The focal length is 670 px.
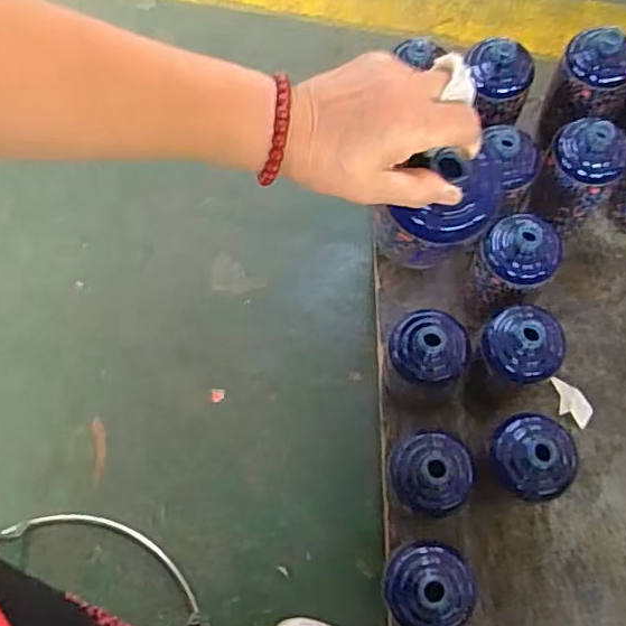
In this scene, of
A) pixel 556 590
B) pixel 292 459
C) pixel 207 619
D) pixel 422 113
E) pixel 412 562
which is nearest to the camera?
pixel 422 113

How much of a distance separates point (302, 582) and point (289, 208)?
1.677ft

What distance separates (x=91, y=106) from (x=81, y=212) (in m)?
0.703

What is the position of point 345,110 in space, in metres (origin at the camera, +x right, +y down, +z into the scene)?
(0.018, -0.112, 0.370)

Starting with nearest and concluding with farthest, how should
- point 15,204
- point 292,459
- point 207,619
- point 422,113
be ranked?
point 422,113, point 207,619, point 292,459, point 15,204

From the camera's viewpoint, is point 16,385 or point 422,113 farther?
point 16,385

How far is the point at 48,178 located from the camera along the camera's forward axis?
993mm

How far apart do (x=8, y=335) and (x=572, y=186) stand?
2.524ft

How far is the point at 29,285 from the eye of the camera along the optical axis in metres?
0.973

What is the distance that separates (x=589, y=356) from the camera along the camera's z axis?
815mm

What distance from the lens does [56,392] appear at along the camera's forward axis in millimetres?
925

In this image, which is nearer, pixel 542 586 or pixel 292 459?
pixel 542 586

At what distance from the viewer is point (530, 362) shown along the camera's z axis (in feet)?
2.152

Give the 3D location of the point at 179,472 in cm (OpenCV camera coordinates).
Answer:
(-17.9, 21.4, 90.3)

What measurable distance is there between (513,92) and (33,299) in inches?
27.79

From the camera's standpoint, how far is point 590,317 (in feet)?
2.713

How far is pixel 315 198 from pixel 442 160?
579 mm

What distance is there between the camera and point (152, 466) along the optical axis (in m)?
0.905

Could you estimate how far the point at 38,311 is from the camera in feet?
3.154

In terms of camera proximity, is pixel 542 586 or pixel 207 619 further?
pixel 207 619

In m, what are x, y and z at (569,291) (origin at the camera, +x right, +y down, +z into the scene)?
(0.319, -0.027, 0.833)

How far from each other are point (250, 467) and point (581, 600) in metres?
0.425

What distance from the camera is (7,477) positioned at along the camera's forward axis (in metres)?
0.887
